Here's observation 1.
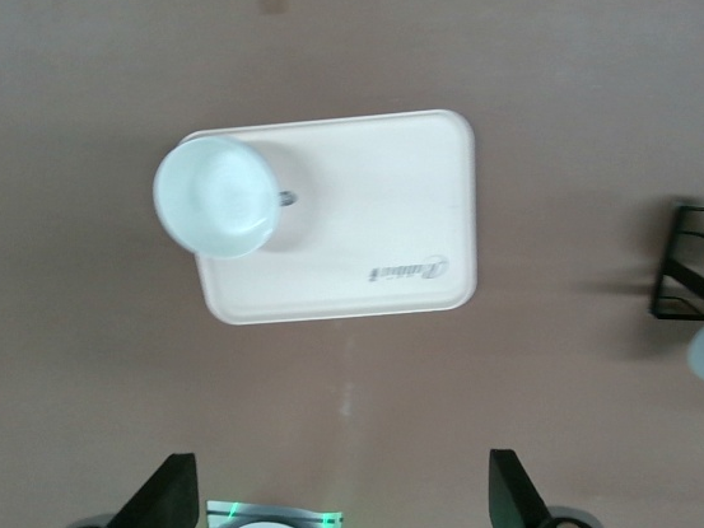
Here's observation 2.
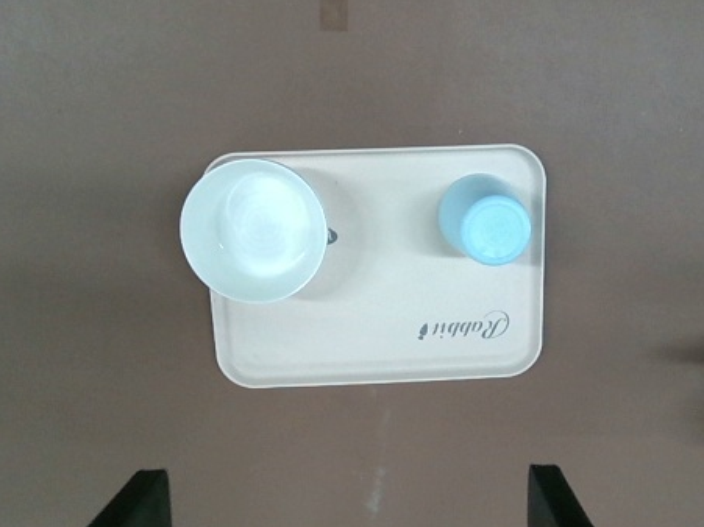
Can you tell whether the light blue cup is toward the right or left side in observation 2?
Right.
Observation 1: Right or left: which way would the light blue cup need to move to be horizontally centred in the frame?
Right.
